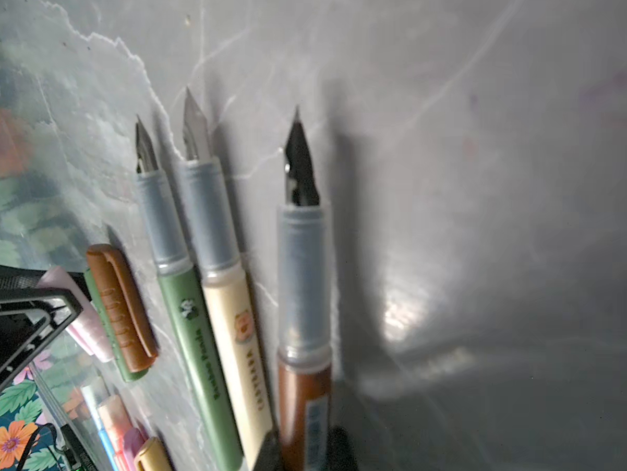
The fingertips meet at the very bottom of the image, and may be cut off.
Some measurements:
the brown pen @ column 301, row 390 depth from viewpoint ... 0.073 metres
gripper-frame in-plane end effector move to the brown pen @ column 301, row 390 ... right 0.002 metres and up 0.030 metres
